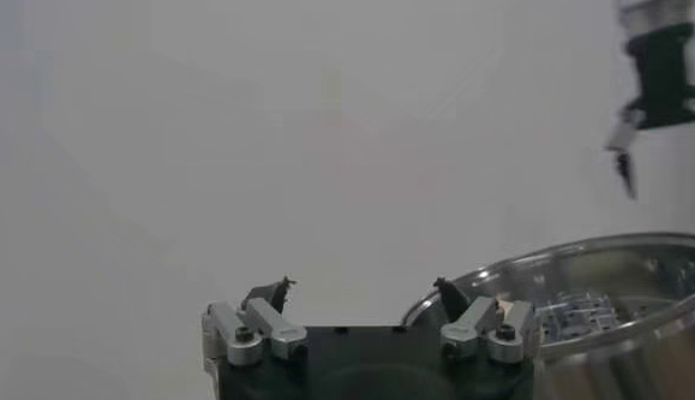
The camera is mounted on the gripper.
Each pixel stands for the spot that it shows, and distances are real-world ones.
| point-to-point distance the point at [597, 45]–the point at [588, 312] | 63.4 centimetres |
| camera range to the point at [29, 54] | 59.6 centimetres |
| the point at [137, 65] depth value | 62.8 centimetres |
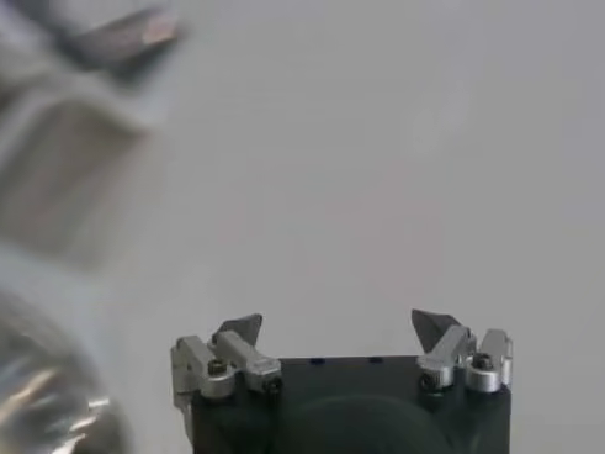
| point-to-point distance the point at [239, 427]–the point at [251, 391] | 2.0 centimetres |
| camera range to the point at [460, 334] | 17.8 centimetres |
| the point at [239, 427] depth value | 13.1 centimetres |
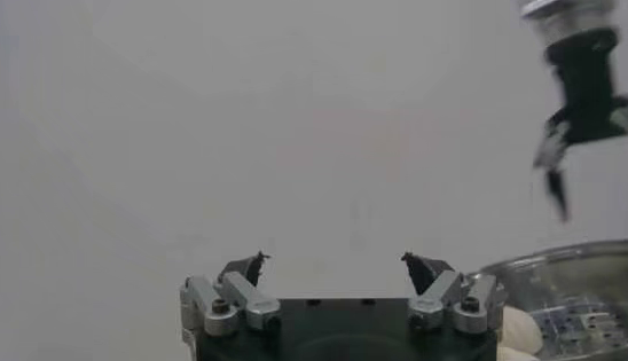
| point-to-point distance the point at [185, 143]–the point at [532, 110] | 68.1 centimetres |
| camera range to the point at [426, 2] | 74.3 centimetres |
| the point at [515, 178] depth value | 73.4 centimetres |
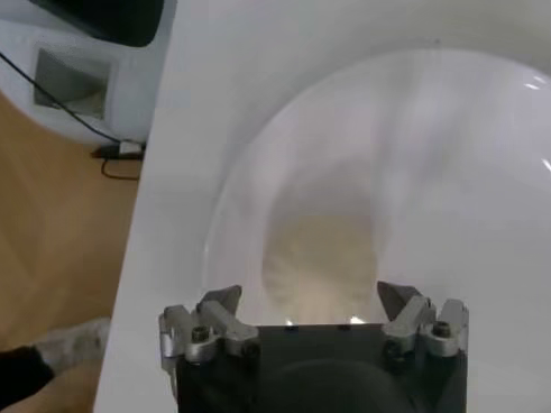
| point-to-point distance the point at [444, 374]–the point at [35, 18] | 103.9 centimetres |
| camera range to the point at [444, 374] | 13.7 centimetres |
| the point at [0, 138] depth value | 116.1 centimetres |
